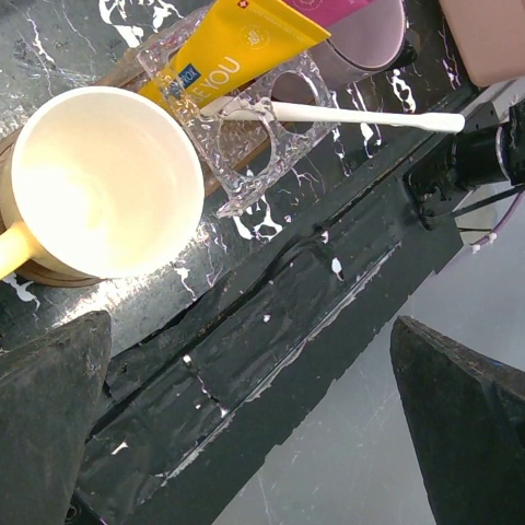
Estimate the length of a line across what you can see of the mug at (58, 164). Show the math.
Physical size ≈ 6.8 cm
Endpoints: (48, 102), (76, 276)
Size in pixels = √((76 − 48)² + (276 − 102)²) = 176 px
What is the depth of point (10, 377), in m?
0.09
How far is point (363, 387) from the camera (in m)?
0.46
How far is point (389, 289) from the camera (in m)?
0.48
